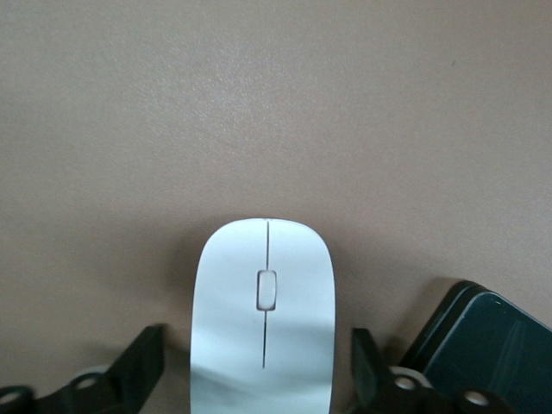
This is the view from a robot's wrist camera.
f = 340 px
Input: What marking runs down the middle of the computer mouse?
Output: A thin dark line
Input: Robot, how far are your fingertips from the white mouse located at 263,315? Measure in meters. Leave out the unit.
Output: 0.038
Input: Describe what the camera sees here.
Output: A white computer mouse lies on a plain beige surface between the two black gripper fingers. At the lower right is part of a dark object with rounded corners. The rest of the surface is mostly empty.
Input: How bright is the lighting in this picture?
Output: The lighting is fairly dim, with soft shadows on the surface.
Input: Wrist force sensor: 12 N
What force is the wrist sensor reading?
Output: The wrist force sensor reads 12 N.
